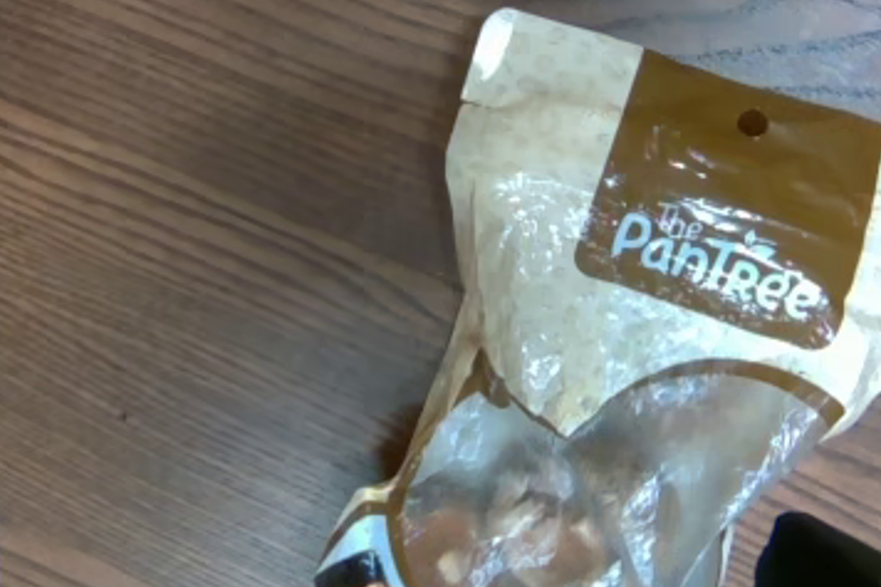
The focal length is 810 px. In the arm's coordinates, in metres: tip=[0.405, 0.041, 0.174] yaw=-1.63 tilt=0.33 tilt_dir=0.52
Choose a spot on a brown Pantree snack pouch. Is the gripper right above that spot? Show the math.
Brown Pantree snack pouch: at (728, 248)
Spot straight below the gripper: (460, 286)
Gap right in the picture ≈ 0.072 m
Gap up in the picture ≈ 0.017 m
Picture right, in the arm's axes = (cos(yaw), sin(yaw)) = (cos(-1.63), sin(-1.63)) = (-0.059, -0.998)
Picture up, in the arm's axes = (-sin(yaw), cos(yaw)) = (0.998, -0.059)
Move = gap right * picture right + gap up * picture up = 0.072 * (-0.059, -0.998) + 0.017 * (0.998, -0.059) = (0.013, -0.073) m
Target = tip + move = (0.405, 0.041) + (0.013, -0.073) = (0.418, -0.032) m
Length of the move = sqrt(0.013^2 + (-0.073)^2) = 0.074 m
Lined up (within 0.02 m)? 0.074 >= 0.02, so no
